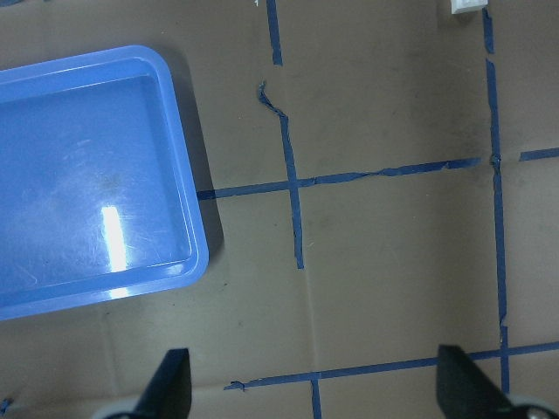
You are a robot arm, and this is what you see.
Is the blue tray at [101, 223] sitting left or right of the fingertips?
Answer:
I'm going with left.
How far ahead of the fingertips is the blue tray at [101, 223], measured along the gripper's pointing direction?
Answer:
12.4 inches from the fingertips.
